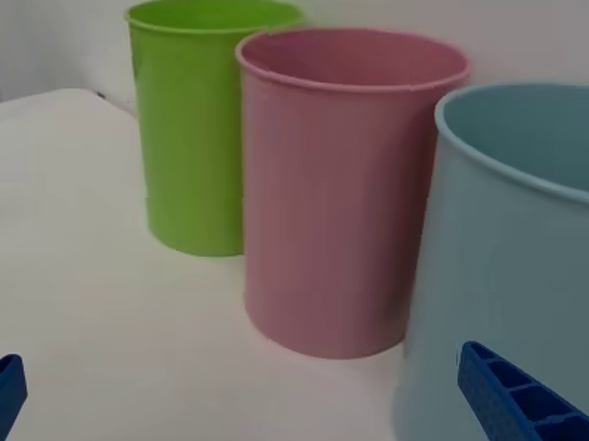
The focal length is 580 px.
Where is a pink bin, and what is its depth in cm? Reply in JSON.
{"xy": [337, 154], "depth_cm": 36.6}
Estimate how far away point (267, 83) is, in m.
0.367
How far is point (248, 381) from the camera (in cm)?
43.2
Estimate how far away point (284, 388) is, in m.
0.425
